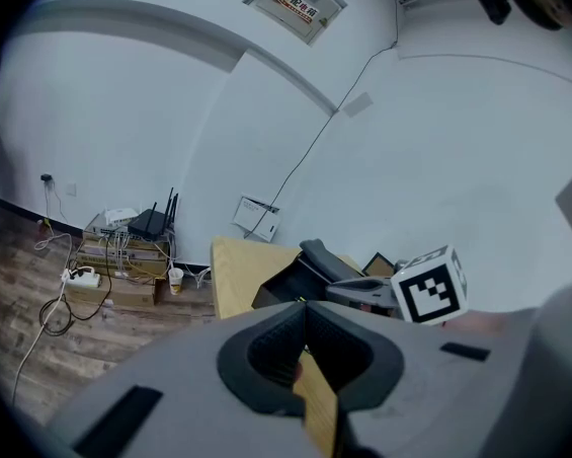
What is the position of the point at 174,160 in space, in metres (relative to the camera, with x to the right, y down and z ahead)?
(-0.662, -0.392, 0.758)

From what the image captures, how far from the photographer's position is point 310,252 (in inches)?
13.16

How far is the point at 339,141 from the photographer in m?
0.873

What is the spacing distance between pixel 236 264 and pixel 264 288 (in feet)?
0.412

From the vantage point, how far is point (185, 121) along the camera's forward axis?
2.210ft

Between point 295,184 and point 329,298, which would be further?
point 295,184

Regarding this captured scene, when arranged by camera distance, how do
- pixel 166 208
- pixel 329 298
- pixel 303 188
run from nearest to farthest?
pixel 329 298 < pixel 166 208 < pixel 303 188

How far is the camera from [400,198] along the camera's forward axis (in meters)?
0.545

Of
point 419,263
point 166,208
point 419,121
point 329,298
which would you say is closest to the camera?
point 419,263

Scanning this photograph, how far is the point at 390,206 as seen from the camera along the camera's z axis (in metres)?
0.578

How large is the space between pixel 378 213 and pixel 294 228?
58.4 centimetres

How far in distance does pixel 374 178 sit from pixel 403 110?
1.430ft

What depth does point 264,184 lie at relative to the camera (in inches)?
38.14

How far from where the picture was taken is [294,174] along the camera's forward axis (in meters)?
1.001

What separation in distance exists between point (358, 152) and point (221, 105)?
78.9 centimetres

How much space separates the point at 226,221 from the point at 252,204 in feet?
0.702

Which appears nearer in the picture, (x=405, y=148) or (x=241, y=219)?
(x=405, y=148)

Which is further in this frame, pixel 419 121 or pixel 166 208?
pixel 166 208

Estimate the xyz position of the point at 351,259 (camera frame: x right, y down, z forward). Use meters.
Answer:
(0.312, 0.150, 0.681)

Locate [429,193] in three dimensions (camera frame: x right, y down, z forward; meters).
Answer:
(0.566, -0.141, 0.445)

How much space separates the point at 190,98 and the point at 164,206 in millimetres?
657

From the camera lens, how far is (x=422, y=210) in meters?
0.464

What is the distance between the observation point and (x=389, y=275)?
52.2cm
